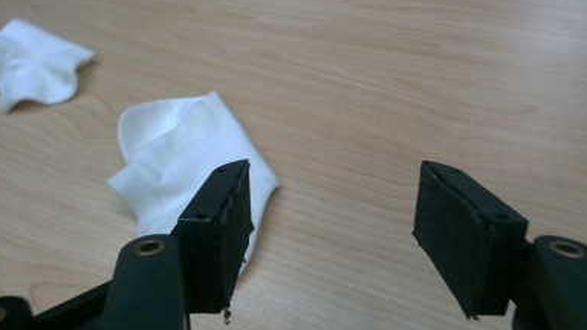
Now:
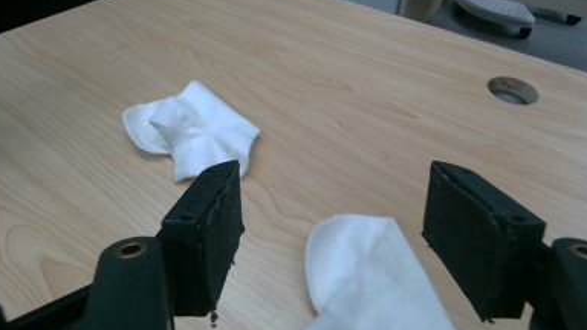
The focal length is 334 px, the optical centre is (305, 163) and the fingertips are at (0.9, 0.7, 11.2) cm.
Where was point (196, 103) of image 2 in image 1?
[18, 36]
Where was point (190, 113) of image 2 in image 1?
[10, 46]
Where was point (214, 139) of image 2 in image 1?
[42, 66]
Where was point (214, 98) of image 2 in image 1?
[41, 31]
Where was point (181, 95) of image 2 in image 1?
out of view
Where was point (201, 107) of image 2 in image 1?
[23, 39]
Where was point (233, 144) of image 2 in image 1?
[59, 65]
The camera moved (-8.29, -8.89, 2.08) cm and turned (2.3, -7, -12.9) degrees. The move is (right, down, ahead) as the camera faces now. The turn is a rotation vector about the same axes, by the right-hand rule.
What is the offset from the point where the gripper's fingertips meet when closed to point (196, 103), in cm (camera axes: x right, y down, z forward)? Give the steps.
Match in image 1: (18, 36)
Lens distortion: small
With the camera's turn undone = (18, 36) rotated by (-2.3, 7, 12.9) degrees = (116, 11)
Parallax in y = 11 - 103 = -92 px
Pixels from centre = 11 - 163 = -152 px
Depth = (focal length * move down - pixels from centre * move ahead) / parallax = (334 * (-8.89) - (-152) * 2.08) / (-92) = (-2969.26 - (-316.16)) / (-92) = -2653.1 / (-92) = 28.8 cm
Right of the camera = (x - centre x) * depth / focal length = (196 - 305) * 28.8 / 334 = -9.4 cm
Down from the camera = (y - centre y) * depth / focal length = (103 - 163) * 28.8 / 334 = -5.2 cm
Offset = (right, down, depth) - fingertips = (-9.4, -5.2, 28.8) - (0.9, 0.7, 11.2) = (-10.3, -5.9, 17.6) cm
Would the fingertips close on that exact spot? no
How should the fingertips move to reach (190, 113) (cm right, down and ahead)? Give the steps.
Match in image 1: (10, 46)
Lens distortion: small
With the camera's turn undone = (10, 46) rotated by (-2.3, 7, 12.9) degrees = (107, 18)
Parallax in y = 18 - 113 = -95 px
Pixels from centre = 18 - 163 = -145 px
Depth = (focal length * move down - pixels from centre * move ahead) / parallax = (334 * (-8.89) - (-145) * 2.08) / (-95) = (-2969.26 - (-301.6)) / (-95) = -2667.66 / (-95) = 28.1 cm
Right of the camera = (x - centre x) * depth / focal length = (190 - 305) * 28.1 / 334 = -9.7 cm
Down from the camera = (y - centre y) * depth / focal length = (113 - 163) * 28.1 / 334 = -4.2 cm
Offset = (right, down, depth) - fingertips = (-9.7, -4.2, 28.1) - (0.9, 0.7, 11.2) = (-10.6, -4.9, 16.9) cm
Would the fingertips close on that exact spot? no
